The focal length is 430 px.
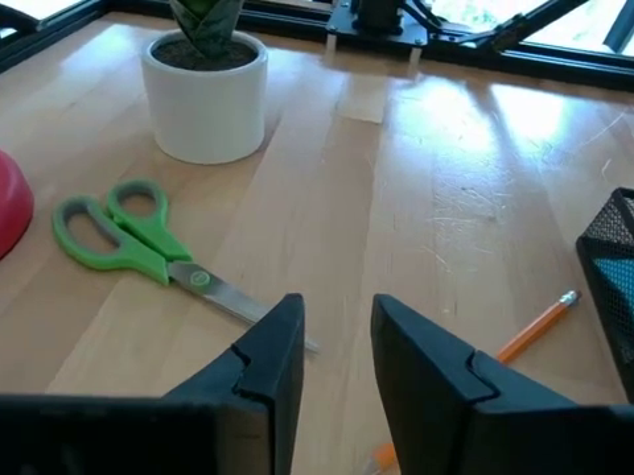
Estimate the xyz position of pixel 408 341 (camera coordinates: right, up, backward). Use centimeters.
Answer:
(1.6, -1.9, -7.8)

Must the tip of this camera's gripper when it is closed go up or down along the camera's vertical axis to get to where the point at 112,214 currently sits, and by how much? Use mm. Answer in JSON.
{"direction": "up", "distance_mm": 35}

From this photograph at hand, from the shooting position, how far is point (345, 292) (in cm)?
26.3

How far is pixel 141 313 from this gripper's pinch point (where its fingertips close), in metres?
0.16

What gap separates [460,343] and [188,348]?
0.574 ft

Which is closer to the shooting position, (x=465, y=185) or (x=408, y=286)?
(x=408, y=286)

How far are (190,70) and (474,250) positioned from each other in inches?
9.19

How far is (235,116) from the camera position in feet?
1.05

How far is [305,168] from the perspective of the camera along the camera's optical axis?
1.161 ft

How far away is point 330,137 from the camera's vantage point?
39.4 cm

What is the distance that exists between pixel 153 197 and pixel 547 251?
28.2 cm

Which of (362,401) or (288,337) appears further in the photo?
(362,401)

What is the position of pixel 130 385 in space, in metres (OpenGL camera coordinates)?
(-0.091, -0.072, -0.202)

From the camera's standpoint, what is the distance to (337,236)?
299mm

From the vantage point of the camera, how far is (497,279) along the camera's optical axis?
287mm

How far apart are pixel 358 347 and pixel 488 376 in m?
0.17

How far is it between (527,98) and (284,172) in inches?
13.23

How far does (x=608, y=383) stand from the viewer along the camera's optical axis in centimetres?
23.9

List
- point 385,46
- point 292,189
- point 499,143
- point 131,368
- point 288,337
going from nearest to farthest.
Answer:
point 288,337
point 131,368
point 292,189
point 499,143
point 385,46

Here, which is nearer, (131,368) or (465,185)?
(131,368)

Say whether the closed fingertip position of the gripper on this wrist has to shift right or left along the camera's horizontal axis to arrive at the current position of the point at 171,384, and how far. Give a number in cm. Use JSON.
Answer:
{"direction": "left", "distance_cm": 7.5}

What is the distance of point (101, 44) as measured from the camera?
0.49m

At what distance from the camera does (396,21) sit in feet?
1.80

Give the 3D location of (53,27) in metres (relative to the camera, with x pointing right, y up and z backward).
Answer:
(-0.307, 0.245, -0.477)

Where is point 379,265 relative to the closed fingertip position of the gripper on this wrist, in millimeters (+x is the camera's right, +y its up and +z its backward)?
(37, 2, -173)

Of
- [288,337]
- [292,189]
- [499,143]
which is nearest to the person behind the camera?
[288,337]

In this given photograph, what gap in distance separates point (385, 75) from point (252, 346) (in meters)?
0.49
